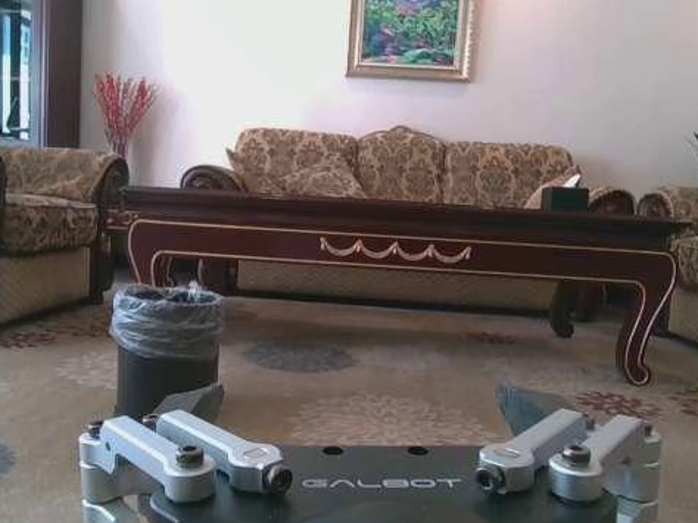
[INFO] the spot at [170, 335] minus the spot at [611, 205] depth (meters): -1.6
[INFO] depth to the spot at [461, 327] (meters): 2.5
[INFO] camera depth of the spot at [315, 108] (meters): 3.8
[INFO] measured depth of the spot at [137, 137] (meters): 3.9
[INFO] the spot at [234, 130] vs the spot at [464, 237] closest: spot at [464, 237]
